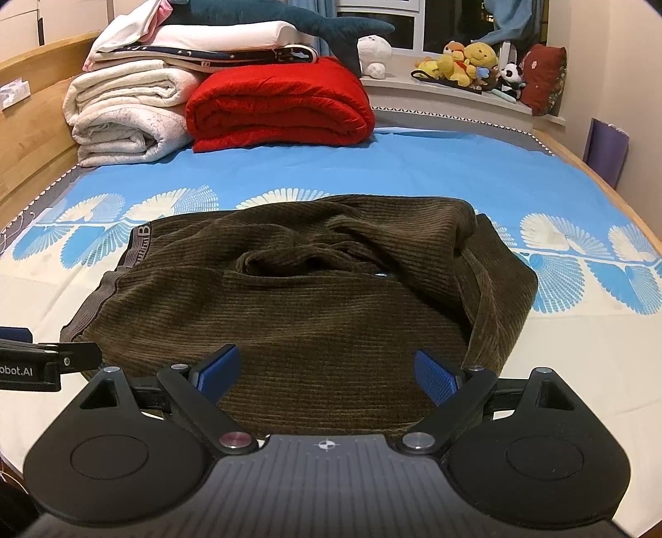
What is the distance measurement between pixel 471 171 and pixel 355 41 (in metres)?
0.561

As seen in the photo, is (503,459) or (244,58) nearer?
(503,459)

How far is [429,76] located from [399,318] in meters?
1.459

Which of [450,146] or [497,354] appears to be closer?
[497,354]

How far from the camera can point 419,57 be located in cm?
155.4

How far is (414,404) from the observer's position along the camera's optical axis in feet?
1.005

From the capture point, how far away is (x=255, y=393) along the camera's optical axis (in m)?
0.318

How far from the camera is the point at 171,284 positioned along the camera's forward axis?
0.398m

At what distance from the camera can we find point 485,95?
3.586ft

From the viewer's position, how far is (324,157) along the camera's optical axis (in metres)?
0.805

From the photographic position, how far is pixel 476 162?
789mm

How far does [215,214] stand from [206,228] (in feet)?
0.391

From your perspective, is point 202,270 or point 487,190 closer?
point 202,270

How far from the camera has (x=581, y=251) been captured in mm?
499

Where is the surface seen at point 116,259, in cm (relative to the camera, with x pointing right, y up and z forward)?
(-40.8, 3.7, 49.2)

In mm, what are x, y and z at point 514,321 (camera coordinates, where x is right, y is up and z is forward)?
(248, -57, 356)

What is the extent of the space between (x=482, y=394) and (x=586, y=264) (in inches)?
24.93
